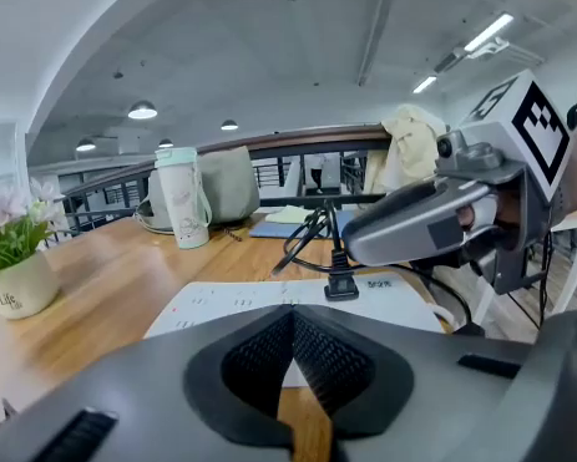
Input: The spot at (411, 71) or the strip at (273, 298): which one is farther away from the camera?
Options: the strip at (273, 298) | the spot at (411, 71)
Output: the spot at (411, 71)
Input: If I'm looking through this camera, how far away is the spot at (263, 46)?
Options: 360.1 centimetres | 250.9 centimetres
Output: 250.9 centimetres
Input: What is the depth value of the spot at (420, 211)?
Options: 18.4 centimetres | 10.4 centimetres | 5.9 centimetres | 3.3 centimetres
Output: 10.4 centimetres
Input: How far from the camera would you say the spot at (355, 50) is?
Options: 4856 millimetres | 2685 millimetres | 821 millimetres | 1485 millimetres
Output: 2685 millimetres
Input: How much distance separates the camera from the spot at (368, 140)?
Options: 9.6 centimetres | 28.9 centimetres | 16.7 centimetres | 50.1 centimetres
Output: 50.1 centimetres
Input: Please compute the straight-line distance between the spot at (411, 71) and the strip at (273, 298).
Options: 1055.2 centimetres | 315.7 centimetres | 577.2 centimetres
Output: 577.2 centimetres
